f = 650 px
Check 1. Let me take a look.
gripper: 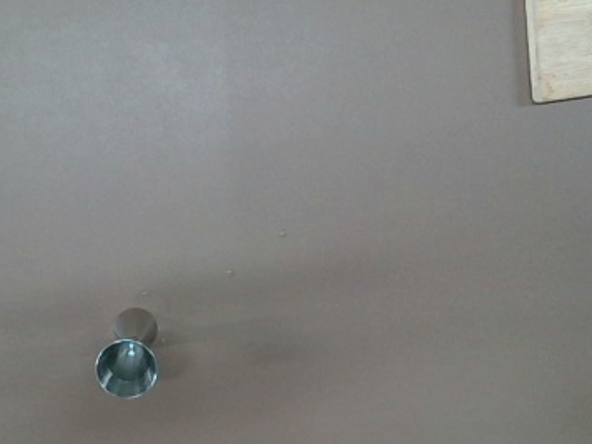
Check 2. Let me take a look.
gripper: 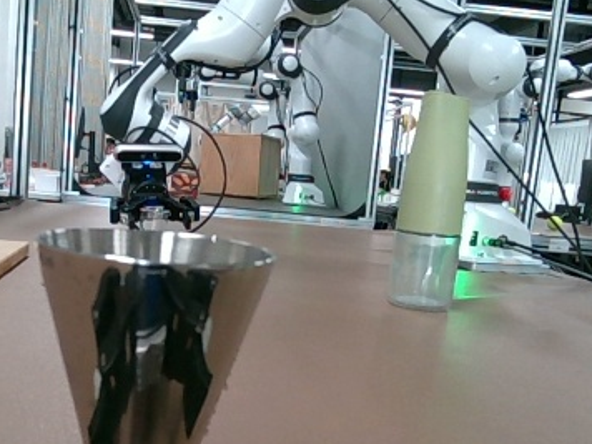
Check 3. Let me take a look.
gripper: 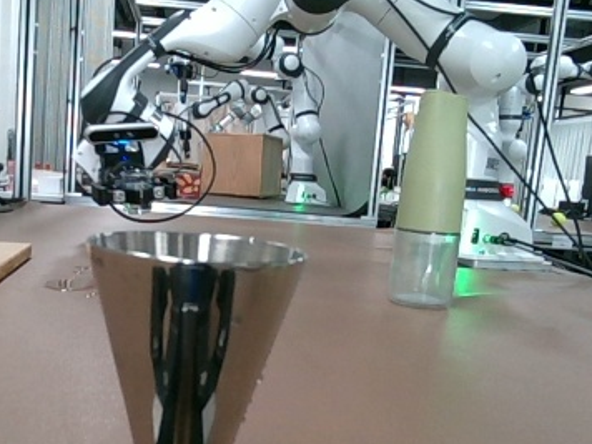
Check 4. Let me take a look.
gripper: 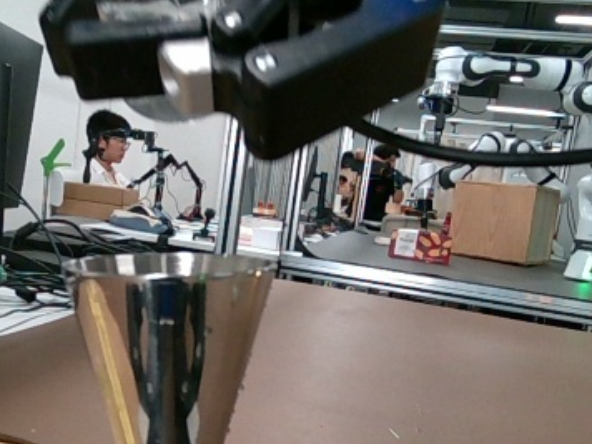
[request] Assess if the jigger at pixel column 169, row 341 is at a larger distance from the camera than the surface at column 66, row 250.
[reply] No
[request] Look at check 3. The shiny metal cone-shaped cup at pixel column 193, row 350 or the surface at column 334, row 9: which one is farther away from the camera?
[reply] The surface at column 334, row 9
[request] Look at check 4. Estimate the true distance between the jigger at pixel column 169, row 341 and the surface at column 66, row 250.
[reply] 109.5 centimeters
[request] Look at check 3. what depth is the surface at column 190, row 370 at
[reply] 11.4 centimeters
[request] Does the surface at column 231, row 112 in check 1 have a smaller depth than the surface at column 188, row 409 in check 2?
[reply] No
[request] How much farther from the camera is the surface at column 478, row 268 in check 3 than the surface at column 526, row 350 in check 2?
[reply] 57.7 centimeters
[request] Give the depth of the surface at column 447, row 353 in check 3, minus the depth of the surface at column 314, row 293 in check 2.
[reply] -22.3 centimeters
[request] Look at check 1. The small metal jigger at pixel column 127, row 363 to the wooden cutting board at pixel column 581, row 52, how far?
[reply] 48.4 centimeters
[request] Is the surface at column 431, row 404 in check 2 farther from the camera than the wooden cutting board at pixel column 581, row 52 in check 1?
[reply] No
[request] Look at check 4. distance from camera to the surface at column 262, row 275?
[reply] 12.6 centimeters
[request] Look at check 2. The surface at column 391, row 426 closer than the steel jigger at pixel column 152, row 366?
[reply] No
